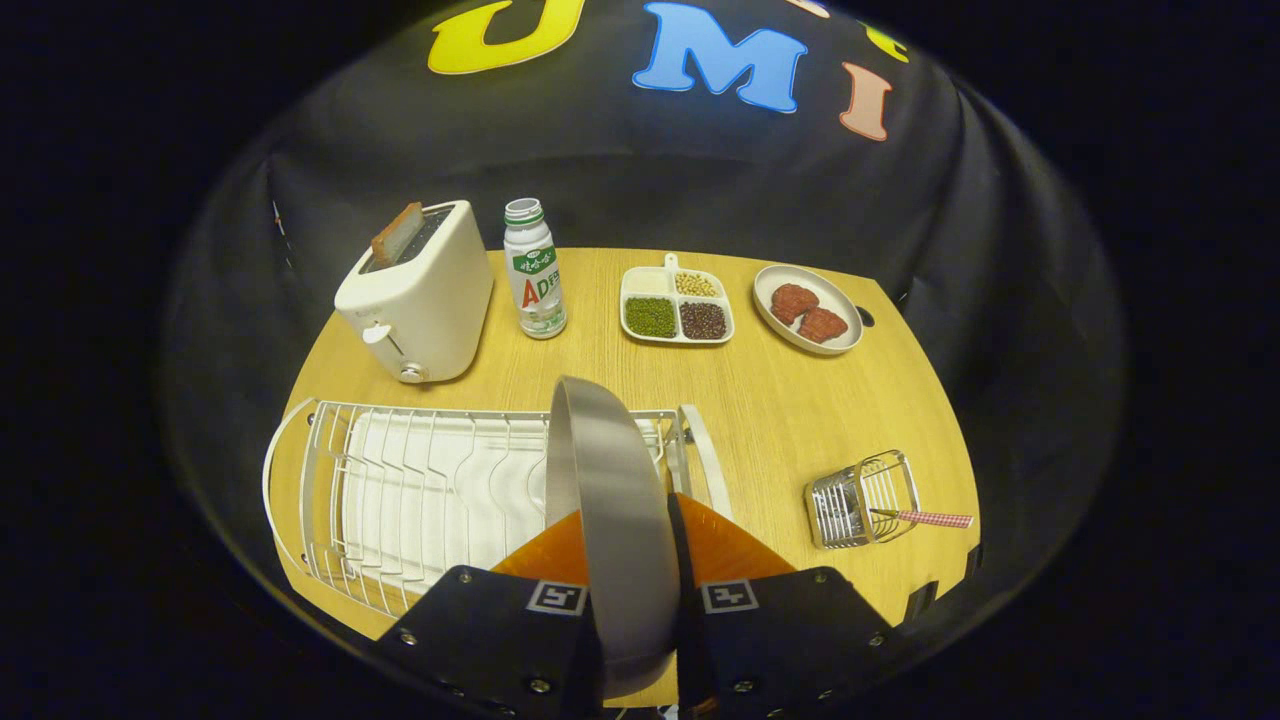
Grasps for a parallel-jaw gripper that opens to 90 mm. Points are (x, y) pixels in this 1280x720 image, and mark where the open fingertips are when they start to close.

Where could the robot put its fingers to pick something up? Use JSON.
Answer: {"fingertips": [[499, 247], [555, 215]]}

